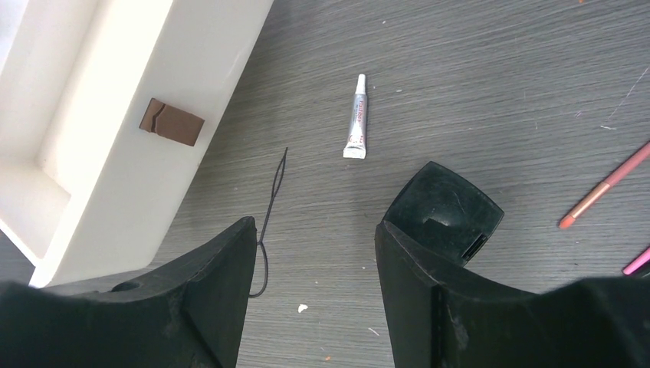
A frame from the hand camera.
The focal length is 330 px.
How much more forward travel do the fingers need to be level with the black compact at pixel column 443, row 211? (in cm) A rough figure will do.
6

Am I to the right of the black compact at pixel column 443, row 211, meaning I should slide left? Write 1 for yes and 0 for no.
0

